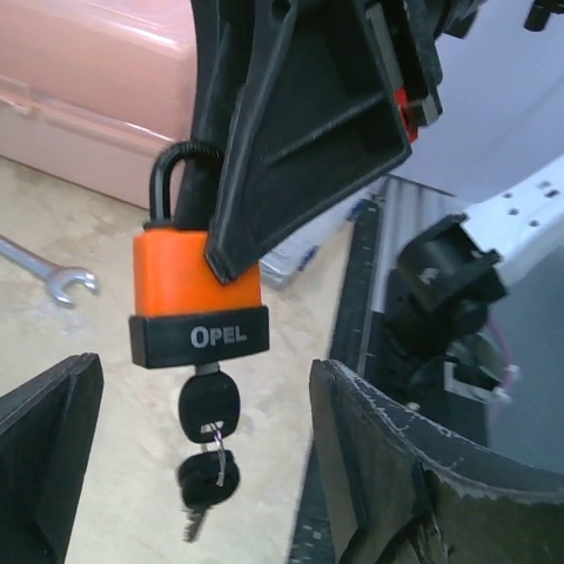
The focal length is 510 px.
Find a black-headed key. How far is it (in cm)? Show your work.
Location: (208, 405)
Edges: (179, 413), (240, 401)
Size in pixels = sqrt((240 - 179)**2 + (413 - 401)**2) = 62 px
Real size ~ 2.1 cm
Distance = focal length * real size / size in pixels = 510 * 2.1 / 62 = 17.3 cm
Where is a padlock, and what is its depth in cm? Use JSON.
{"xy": [199, 288], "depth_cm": 15.7}
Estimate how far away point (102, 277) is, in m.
0.537
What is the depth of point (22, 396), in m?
0.106
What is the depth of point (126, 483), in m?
0.403
